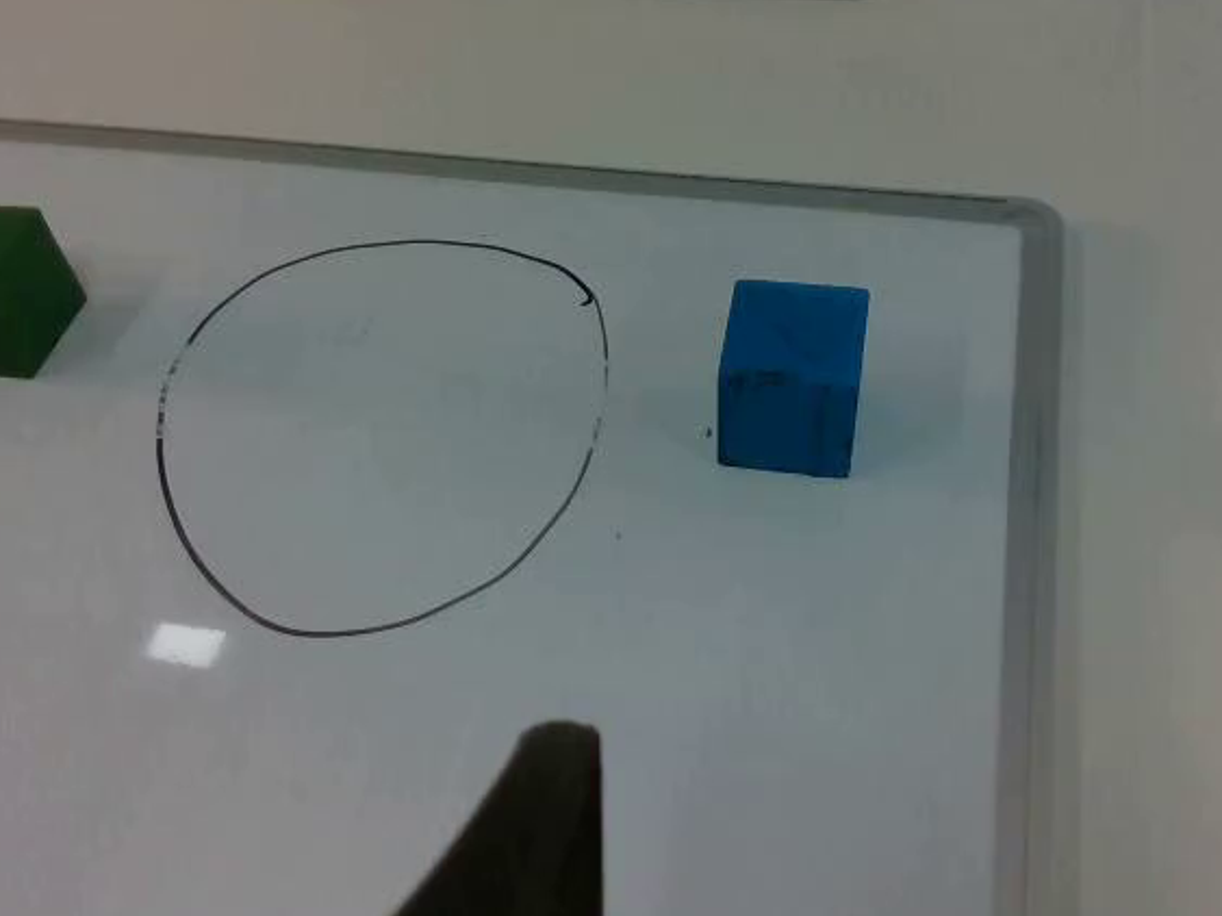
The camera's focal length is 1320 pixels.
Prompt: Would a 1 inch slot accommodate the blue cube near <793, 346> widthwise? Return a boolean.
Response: false

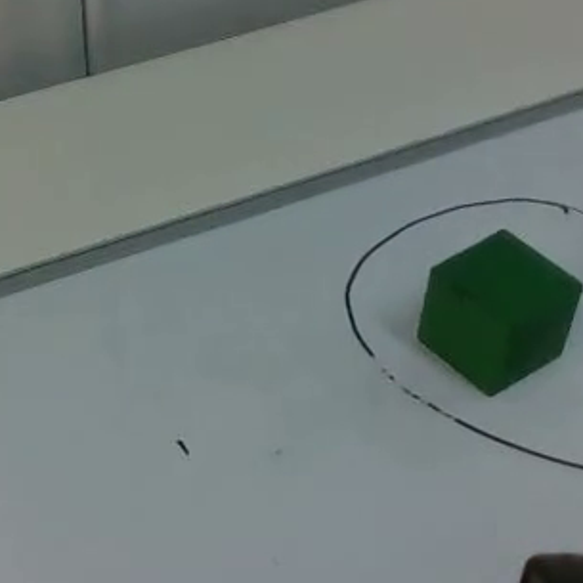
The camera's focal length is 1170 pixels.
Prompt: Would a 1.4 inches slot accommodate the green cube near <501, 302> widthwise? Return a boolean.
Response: false

